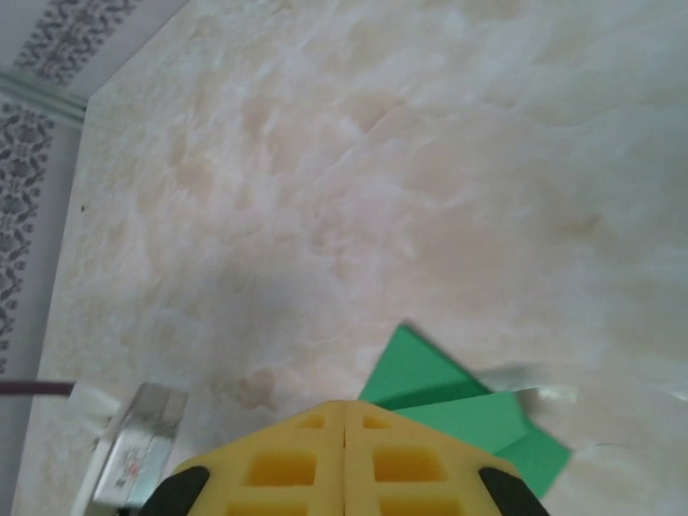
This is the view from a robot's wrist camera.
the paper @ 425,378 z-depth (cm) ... 21
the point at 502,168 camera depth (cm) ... 20
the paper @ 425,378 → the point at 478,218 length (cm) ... 8
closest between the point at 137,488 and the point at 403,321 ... point at 137,488
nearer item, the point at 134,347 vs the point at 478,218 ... point at 478,218
